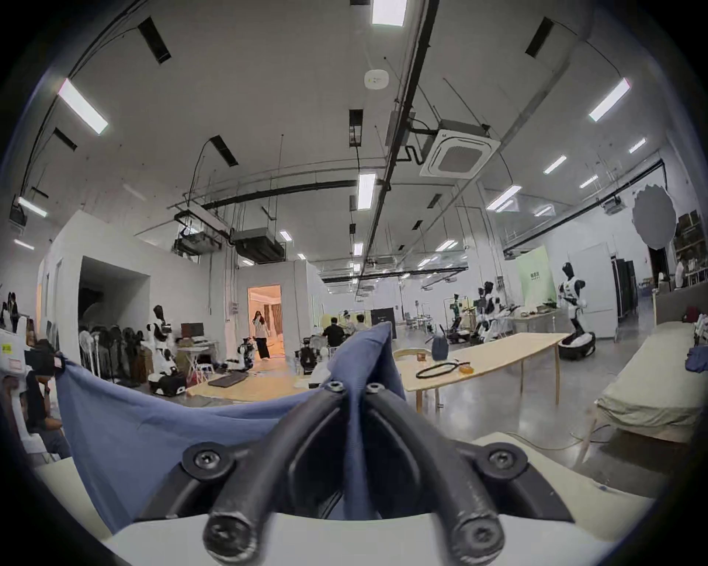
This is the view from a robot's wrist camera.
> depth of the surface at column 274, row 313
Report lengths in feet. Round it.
21 ft
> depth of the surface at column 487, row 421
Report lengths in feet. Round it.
5 ft
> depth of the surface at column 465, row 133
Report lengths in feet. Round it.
7 ft
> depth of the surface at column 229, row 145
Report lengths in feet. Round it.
12 ft
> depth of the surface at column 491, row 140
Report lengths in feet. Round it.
7 ft
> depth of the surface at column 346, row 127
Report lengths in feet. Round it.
13 ft
